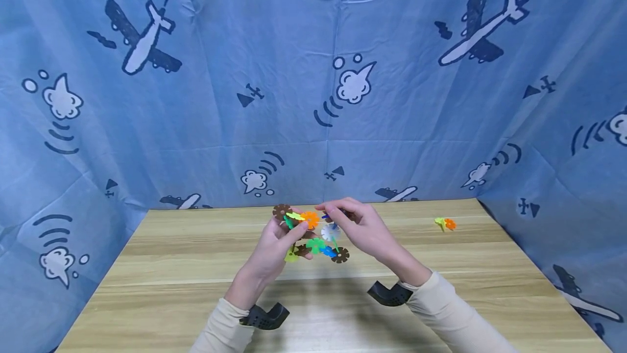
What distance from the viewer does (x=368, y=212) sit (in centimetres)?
35.6

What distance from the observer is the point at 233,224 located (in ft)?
2.222

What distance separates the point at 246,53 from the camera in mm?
445

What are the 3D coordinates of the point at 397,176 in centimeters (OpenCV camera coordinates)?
(25.9, 0.0, 65.1)

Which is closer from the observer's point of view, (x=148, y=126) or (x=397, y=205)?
(x=148, y=126)

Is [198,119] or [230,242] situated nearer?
[198,119]

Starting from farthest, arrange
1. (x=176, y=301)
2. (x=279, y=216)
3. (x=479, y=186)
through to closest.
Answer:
(x=479, y=186) → (x=176, y=301) → (x=279, y=216)

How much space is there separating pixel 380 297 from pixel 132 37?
65.0 cm

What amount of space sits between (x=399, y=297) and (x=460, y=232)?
384 mm

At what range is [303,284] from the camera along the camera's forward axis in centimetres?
51.8

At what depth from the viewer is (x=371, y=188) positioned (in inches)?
26.64

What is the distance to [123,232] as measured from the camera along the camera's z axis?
0.650 meters

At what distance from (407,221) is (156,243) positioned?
68.3 centimetres

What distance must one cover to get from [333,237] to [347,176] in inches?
11.38

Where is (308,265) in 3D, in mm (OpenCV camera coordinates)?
(10, 227, 538)

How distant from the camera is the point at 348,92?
0.502 meters

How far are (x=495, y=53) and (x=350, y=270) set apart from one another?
1.900ft

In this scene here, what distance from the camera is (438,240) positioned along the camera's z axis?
0.592 meters

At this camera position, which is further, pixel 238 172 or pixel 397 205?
pixel 397 205

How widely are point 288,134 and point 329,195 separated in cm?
24.0

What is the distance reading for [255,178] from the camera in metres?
0.645

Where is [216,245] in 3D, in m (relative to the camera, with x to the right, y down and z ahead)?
(-0.226, 0.199, 0.605)

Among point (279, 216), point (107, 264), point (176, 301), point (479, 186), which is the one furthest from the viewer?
point (479, 186)
